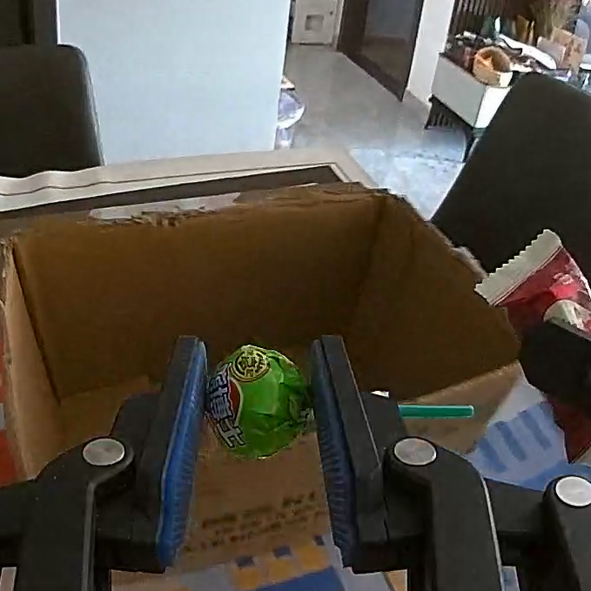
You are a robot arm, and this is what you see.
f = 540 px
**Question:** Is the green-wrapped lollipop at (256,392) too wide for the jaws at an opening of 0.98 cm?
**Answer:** Yes.

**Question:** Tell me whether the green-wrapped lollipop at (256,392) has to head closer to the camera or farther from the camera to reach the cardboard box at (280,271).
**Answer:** Farther.

